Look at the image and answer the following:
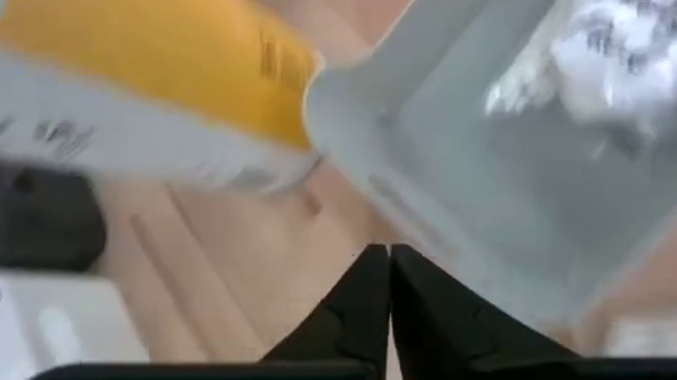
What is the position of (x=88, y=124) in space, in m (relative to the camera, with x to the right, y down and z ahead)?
(-0.084, -0.022, 0.157)

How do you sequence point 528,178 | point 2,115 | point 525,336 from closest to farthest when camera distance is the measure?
1. point 525,336
2. point 2,115
3. point 528,178

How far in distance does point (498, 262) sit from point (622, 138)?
0.270ft

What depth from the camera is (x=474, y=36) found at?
24.9 cm

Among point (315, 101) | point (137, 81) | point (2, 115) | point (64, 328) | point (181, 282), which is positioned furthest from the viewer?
point (181, 282)

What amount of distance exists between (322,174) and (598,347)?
0.172 metres

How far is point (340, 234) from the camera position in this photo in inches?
10.84

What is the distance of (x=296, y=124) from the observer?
24.4cm

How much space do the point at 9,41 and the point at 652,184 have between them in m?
0.246

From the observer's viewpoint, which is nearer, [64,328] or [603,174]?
[603,174]

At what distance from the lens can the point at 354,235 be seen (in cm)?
27.1

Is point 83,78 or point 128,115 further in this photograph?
point 128,115

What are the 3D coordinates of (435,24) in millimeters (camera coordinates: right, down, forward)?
(48, -82, 228)

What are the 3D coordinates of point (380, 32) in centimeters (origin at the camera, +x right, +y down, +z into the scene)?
(2.5, -9.5, 27.8)

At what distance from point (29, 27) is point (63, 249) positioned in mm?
253

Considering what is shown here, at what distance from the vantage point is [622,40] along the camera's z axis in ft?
0.554

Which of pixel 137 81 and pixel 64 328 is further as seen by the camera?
pixel 64 328

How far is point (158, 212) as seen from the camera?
0.345m

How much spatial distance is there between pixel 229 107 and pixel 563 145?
159 millimetres

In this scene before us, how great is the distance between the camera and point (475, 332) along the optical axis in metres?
0.065

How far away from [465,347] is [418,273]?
1.06 inches

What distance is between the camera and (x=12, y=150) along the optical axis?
0.499 ft

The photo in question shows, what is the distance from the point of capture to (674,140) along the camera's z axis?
0.202m
